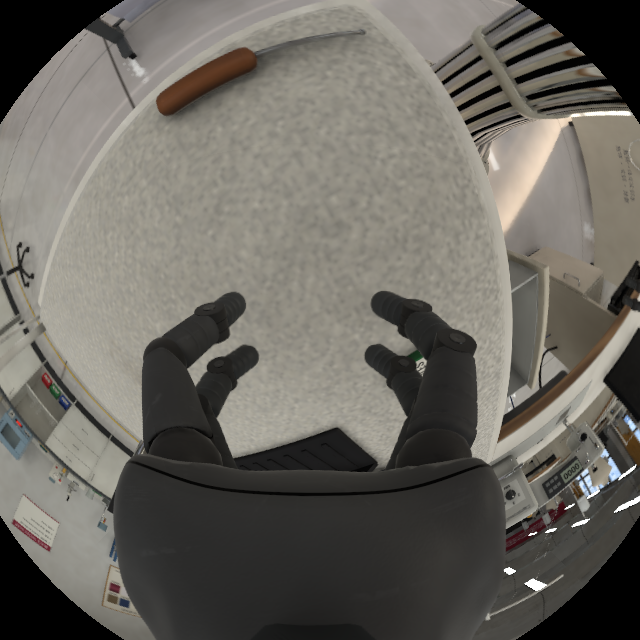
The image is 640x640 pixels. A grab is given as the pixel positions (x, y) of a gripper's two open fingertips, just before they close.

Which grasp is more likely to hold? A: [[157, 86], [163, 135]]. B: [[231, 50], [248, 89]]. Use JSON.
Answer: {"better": "B", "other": "slips"}

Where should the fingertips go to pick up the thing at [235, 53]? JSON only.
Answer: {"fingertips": [[207, 59], [215, 108]]}

